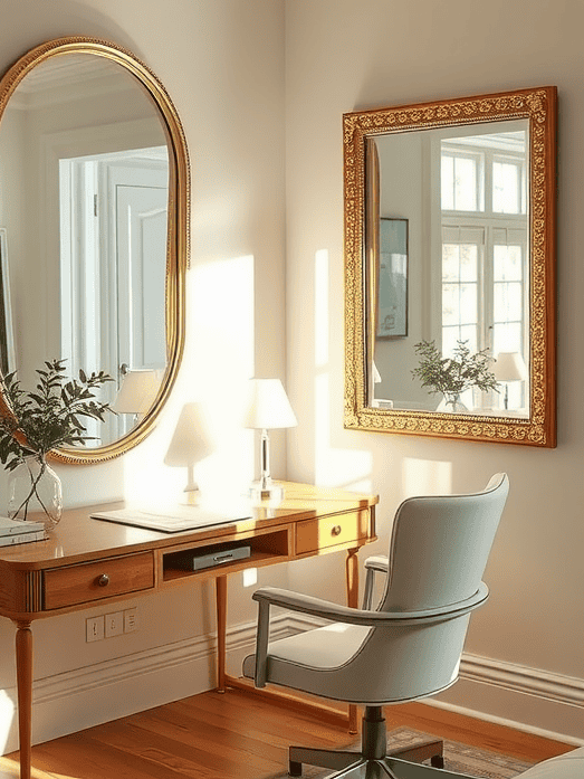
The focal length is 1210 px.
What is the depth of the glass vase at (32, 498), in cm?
346.9
